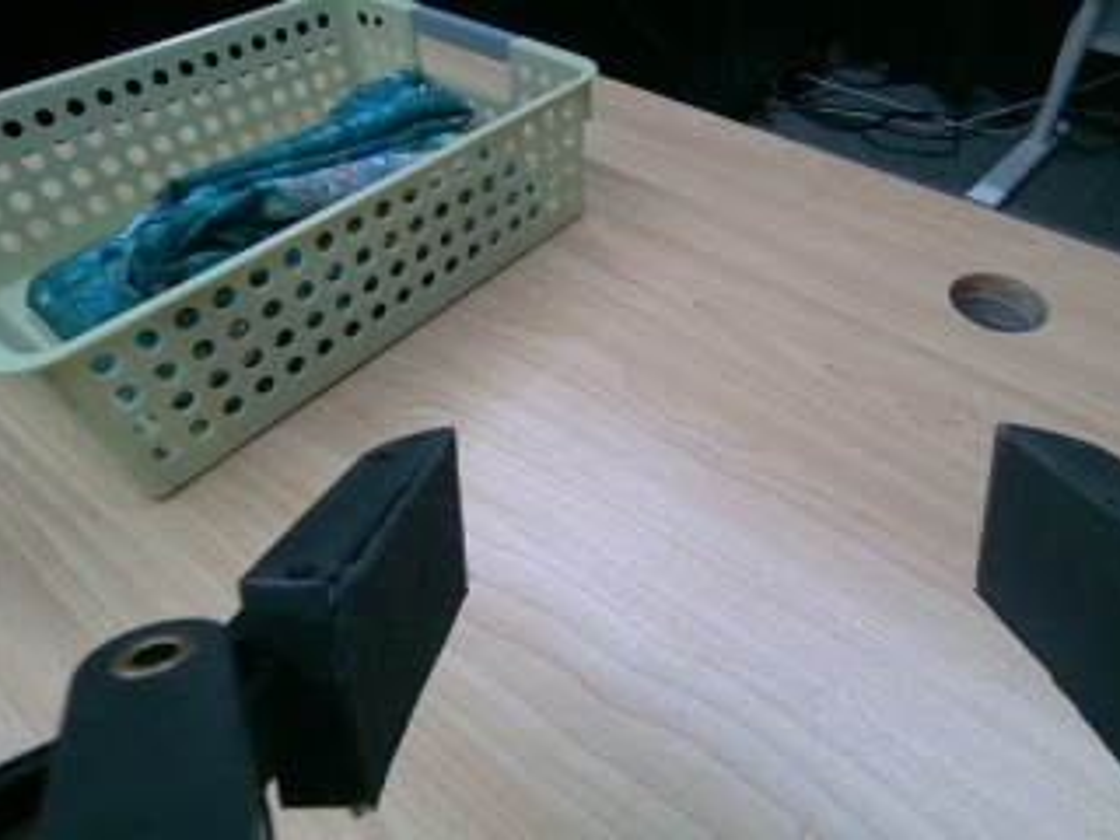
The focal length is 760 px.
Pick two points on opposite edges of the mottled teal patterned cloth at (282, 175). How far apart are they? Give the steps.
True span ≈ 22.3 cm
Edge pixels: (30, 307), (446, 91)
Span in the image = √((446 − 30)² + (307 − 91)²) = 469 px
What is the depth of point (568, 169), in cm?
41.0
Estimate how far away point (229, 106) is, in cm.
44.0
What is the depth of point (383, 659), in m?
0.072
